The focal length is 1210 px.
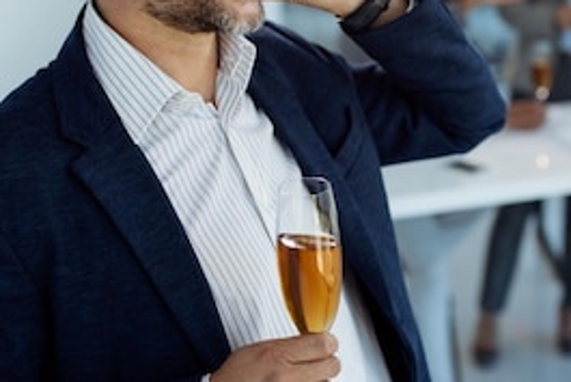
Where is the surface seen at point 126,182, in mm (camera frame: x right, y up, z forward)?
(-182, 10, 1405)

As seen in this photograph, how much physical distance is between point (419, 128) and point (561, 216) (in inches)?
155

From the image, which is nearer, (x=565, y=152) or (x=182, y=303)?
(x=182, y=303)

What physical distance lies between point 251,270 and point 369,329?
264 mm

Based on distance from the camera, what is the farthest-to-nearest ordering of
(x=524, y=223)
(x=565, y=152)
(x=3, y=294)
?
1. (x=524, y=223)
2. (x=565, y=152)
3. (x=3, y=294)

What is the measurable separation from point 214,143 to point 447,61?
0.38m

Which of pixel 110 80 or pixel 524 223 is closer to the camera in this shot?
pixel 110 80

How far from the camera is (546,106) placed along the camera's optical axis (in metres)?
3.74

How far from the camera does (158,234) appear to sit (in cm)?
141

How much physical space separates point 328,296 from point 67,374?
317 millimetres

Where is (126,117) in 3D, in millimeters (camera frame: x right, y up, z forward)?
(-195, 90, 1500)

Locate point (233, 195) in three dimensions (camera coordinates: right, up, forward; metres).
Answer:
(-0.06, -0.01, 1.53)

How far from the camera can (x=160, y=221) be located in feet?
4.63

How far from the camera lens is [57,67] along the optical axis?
1.49 meters

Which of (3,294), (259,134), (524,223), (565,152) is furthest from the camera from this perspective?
(524,223)

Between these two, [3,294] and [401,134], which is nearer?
[3,294]

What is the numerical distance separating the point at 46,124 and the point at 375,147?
0.58m

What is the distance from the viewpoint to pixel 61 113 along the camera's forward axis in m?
1.43

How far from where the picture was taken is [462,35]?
5.64 feet

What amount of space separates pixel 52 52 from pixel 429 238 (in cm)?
175

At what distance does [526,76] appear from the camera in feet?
14.3

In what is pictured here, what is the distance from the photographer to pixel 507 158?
318 cm

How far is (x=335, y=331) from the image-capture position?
1.60 meters
